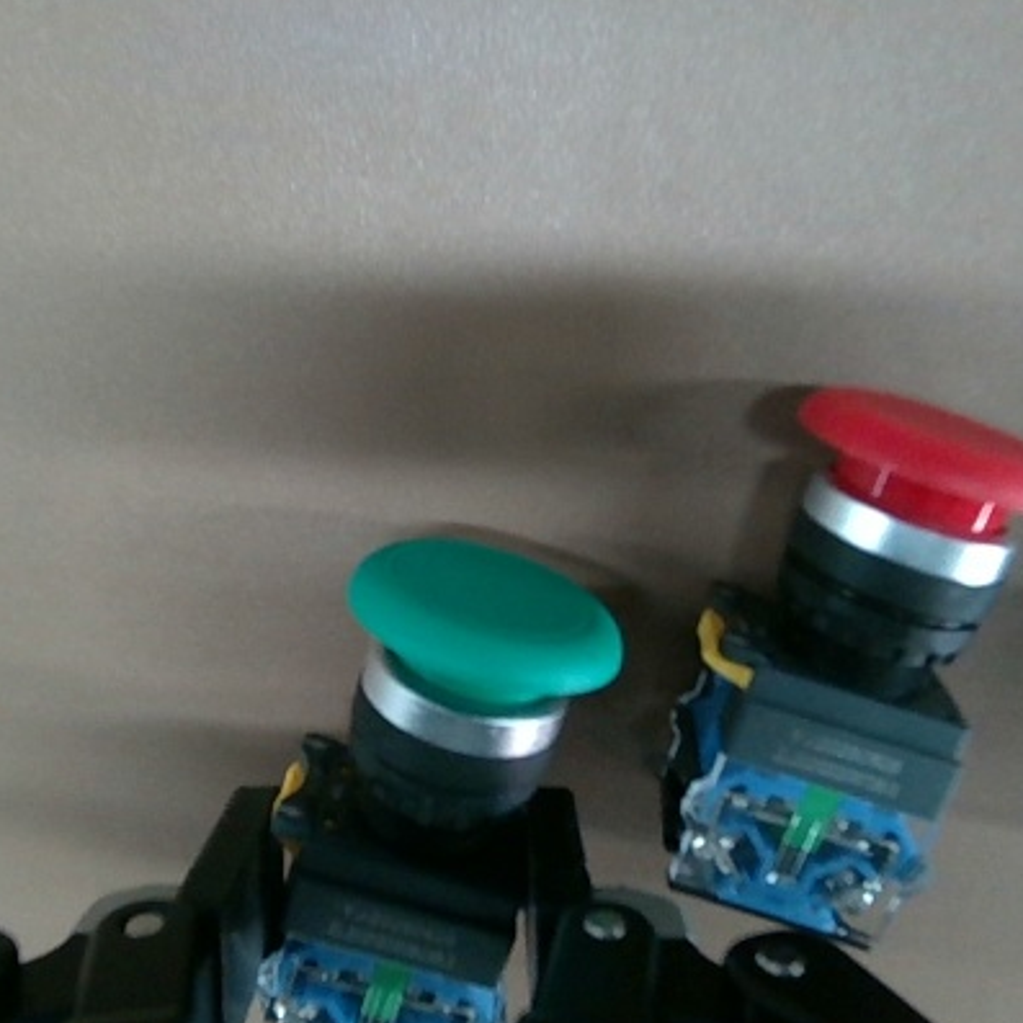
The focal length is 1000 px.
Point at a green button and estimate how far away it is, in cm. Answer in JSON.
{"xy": [503, 635], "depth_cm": 13.5}
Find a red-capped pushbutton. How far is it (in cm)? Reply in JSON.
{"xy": [921, 462], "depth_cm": 13.2}
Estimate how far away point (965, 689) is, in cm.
16.8
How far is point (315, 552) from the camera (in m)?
0.174
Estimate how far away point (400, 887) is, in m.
0.139
